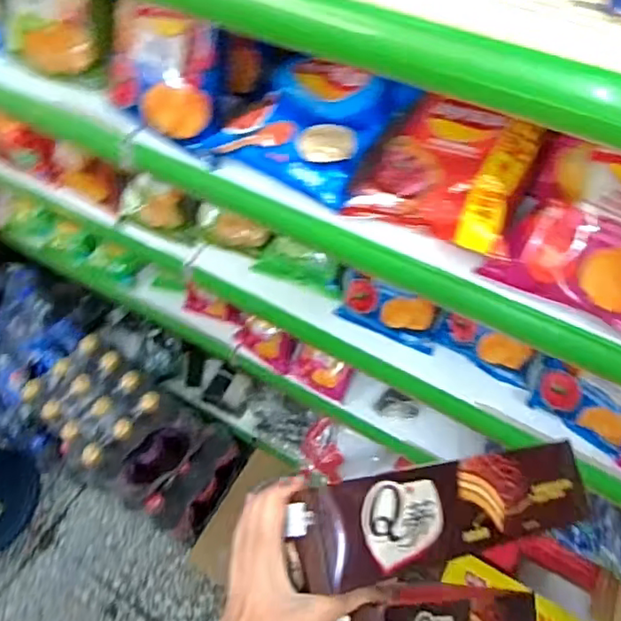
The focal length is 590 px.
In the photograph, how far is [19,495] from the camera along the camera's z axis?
1.54m

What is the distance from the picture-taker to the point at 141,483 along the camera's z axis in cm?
124.6

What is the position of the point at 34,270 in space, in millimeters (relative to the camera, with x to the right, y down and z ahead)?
(-629, -106, 1424)

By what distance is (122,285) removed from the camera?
1.24 metres

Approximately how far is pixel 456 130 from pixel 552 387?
13.12 inches

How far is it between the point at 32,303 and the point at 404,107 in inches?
40.46

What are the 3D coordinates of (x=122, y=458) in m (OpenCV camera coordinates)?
(-0.330, 0.254, 1.136)

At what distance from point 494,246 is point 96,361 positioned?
0.93 m

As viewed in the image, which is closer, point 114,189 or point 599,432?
point 599,432

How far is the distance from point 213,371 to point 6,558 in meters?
0.63

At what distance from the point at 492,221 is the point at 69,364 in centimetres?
94.1

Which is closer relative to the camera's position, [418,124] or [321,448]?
[418,124]

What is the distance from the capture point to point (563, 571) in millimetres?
1130

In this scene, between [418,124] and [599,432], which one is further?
[599,432]

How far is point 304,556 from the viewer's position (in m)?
0.39

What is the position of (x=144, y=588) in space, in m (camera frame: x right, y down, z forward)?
(-0.366, 0.618, 1.476)

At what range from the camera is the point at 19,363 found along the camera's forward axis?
1.37 meters

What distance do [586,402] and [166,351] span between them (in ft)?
3.37

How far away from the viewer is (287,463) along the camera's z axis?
4.574 feet

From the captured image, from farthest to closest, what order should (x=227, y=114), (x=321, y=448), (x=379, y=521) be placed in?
(x=321, y=448) > (x=227, y=114) > (x=379, y=521)

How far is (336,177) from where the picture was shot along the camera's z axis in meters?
0.54

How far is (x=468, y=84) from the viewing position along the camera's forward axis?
0.33 meters

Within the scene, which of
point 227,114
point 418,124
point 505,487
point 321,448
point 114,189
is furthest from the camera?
point 321,448
